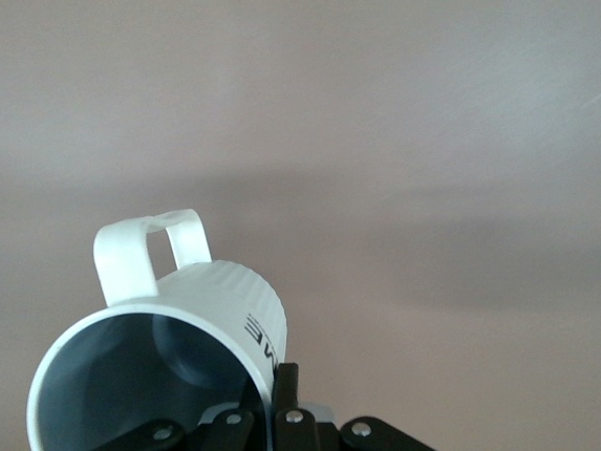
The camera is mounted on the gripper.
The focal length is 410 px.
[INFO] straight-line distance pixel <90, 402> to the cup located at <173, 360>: 5 centimetres
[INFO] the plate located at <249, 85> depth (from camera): Not in frame
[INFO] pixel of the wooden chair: No wooden chair in view
